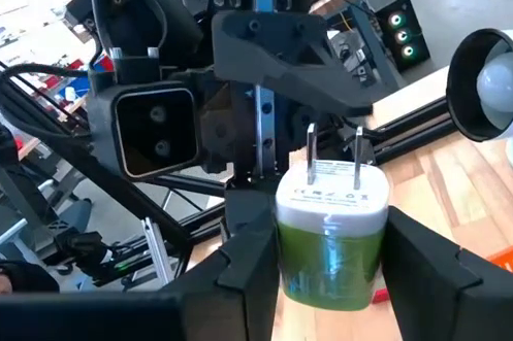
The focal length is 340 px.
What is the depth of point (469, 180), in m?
0.43
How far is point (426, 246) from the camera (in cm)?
7.6
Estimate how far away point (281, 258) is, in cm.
9.3
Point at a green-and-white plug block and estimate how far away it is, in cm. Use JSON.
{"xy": [331, 232], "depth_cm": 8.3}
